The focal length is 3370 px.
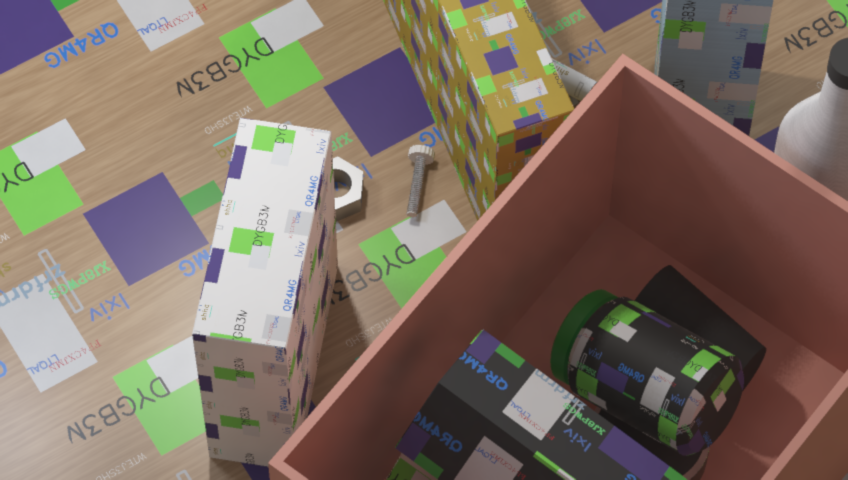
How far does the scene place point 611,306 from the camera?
230.7cm

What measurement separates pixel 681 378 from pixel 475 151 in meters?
0.24

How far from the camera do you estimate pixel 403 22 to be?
2.50 metres

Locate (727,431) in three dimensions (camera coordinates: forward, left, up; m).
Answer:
(2.387, -0.215, -0.135)

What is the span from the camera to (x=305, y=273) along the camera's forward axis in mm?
2244

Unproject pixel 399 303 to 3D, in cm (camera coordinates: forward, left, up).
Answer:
(243.6, 1.8, -4.6)

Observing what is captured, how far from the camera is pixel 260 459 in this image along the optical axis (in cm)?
236.8

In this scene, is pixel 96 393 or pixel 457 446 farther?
pixel 96 393

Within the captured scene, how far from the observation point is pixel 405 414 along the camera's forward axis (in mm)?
2318

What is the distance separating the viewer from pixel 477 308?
2315 millimetres

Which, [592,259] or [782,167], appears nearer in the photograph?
[782,167]

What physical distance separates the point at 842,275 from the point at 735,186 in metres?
0.09

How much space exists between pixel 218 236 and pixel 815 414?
41.0cm

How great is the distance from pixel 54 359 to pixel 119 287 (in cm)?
7.3

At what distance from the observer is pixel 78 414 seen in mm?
2396

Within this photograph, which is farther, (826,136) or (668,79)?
(668,79)

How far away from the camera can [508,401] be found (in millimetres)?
2195
